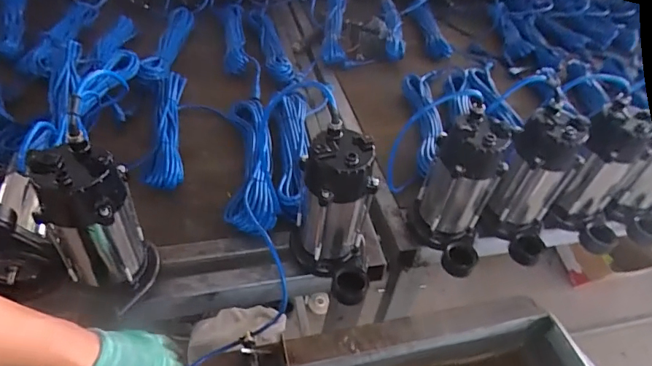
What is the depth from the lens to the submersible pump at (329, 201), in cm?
64.1
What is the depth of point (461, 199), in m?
0.651
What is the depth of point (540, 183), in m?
0.673
